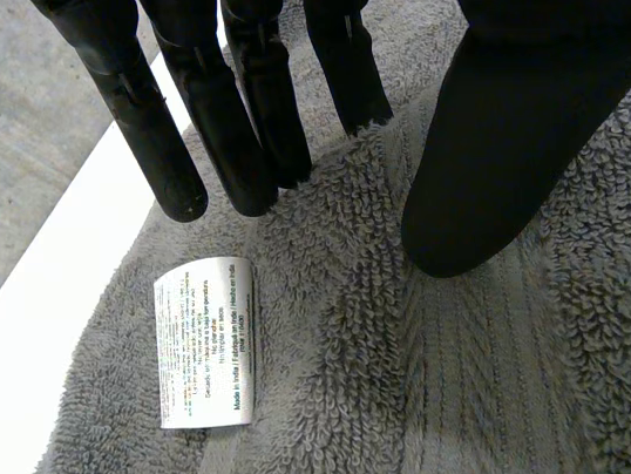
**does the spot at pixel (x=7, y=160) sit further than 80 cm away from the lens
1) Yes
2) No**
2)

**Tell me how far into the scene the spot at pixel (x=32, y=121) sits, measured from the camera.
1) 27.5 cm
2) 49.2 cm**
2)

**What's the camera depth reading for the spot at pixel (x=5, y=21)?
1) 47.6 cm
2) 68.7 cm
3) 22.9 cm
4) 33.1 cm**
1)

